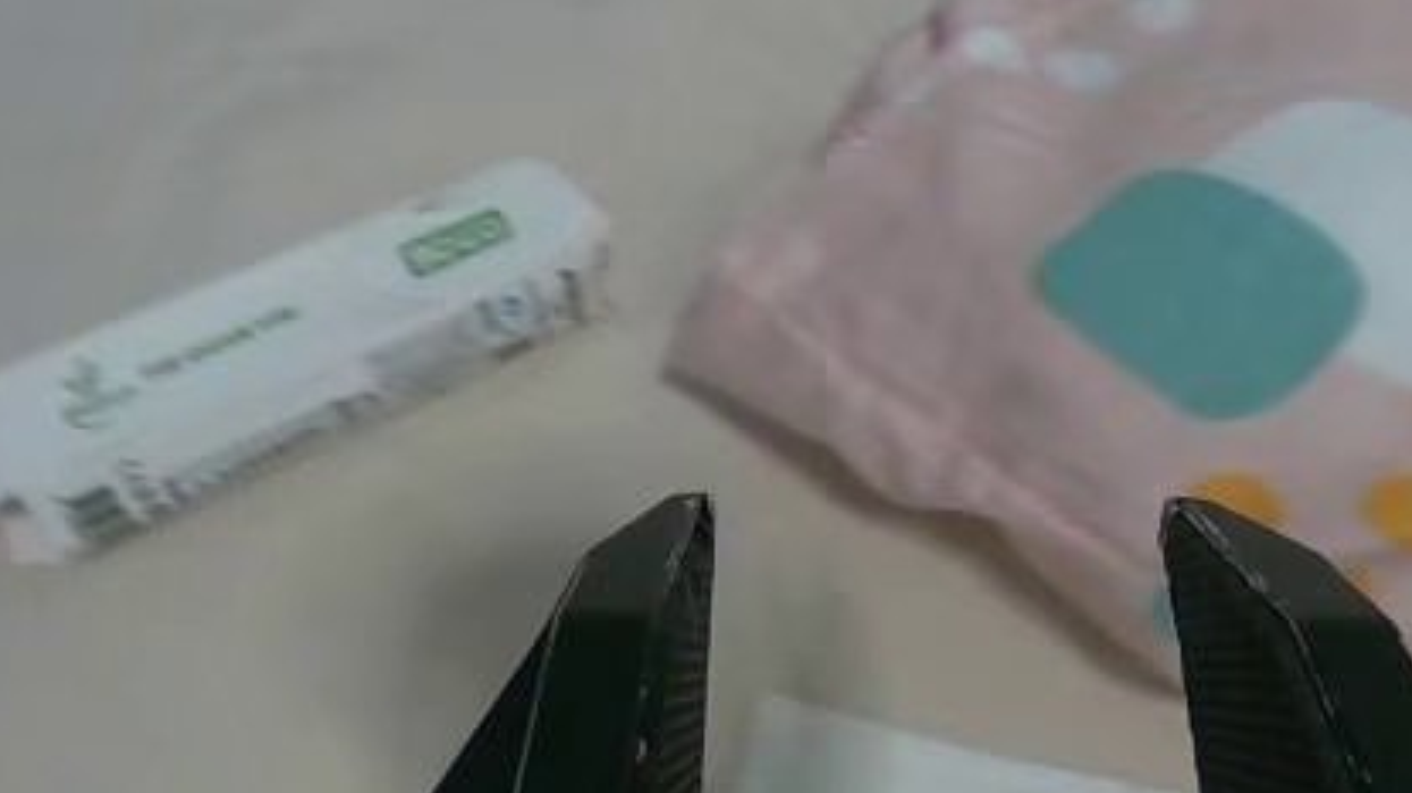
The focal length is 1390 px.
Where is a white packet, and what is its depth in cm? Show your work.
Position in the image: (250, 403)
Edges: (216, 280), (288, 453)
Apparent size = √((288 − 216)² + (453 − 280)²) = 187 px
Physical size ≈ 4.3 cm
Distance = focal length × physical size / apparent size = 1390 × 4.3 / 187 = 32.0 cm
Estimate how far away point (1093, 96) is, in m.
0.29
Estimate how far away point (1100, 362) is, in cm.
26.1
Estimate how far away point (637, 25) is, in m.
0.40
